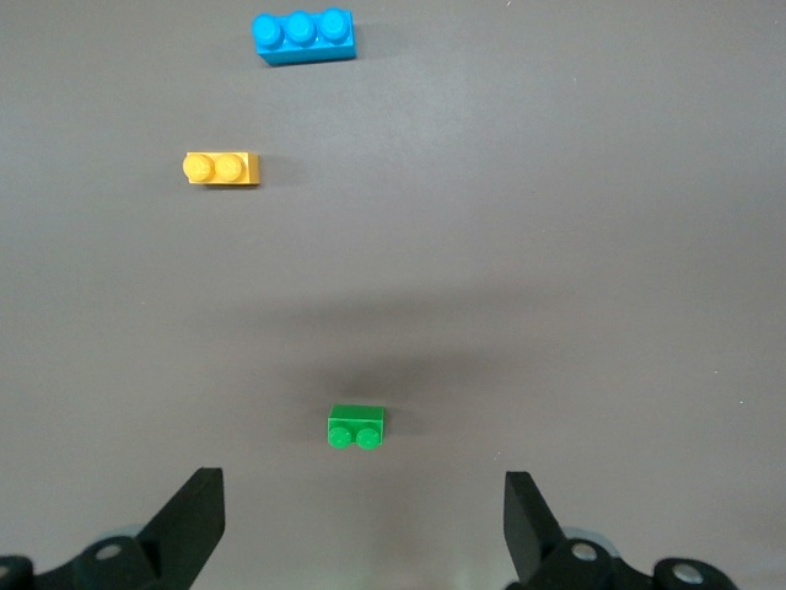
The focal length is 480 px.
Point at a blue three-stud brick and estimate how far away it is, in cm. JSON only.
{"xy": [303, 36], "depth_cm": 43.6}
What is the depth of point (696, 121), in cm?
50.4
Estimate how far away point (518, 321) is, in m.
0.55
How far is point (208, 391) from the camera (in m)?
0.57
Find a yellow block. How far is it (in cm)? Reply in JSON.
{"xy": [221, 167], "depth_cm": 46.9}
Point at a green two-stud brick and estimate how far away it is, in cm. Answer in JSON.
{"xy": [355, 428], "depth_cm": 53.7}
